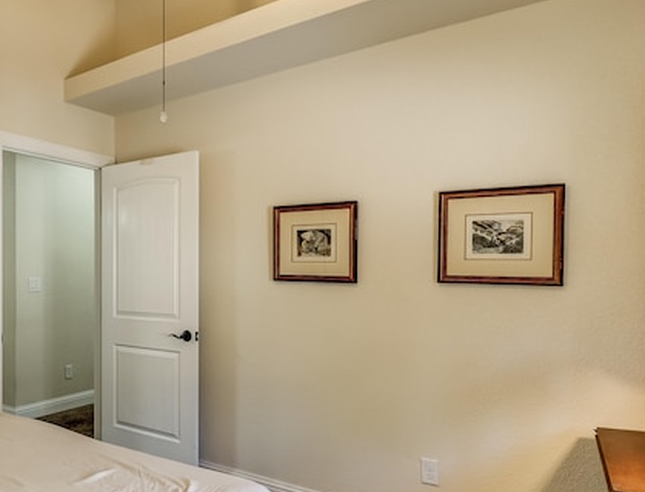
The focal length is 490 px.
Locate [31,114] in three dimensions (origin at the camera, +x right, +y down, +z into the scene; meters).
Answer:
(-1.78, -0.81, 2.86)

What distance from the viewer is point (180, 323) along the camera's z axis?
289 centimetres

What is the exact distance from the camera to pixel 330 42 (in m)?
2.50

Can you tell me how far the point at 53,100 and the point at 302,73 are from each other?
1609 mm

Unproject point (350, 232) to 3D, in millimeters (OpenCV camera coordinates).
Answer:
(129, -61, 2569)

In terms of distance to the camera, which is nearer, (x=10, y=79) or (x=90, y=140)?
(x=10, y=79)

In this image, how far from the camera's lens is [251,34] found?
7.86 feet

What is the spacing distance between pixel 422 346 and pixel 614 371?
2.43 feet

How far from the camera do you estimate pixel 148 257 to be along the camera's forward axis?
303 cm

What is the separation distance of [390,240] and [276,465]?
1.42 m

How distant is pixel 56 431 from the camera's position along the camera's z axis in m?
1.95

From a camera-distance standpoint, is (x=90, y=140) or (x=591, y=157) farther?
(x=90, y=140)

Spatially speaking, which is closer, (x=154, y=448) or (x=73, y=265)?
(x=154, y=448)

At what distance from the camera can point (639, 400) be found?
204cm

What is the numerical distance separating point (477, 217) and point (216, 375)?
5.72 feet

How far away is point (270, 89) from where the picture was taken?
9.31 ft

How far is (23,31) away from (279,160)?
1739 millimetres

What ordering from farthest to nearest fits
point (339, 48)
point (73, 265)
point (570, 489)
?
point (73, 265), point (339, 48), point (570, 489)

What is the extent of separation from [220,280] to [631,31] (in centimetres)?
223

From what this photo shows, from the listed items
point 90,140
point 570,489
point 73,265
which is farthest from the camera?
point 73,265

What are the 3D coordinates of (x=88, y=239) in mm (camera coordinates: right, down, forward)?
(-2234, -70, 4464)

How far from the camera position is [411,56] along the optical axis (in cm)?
250

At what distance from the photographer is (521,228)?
2.24 meters
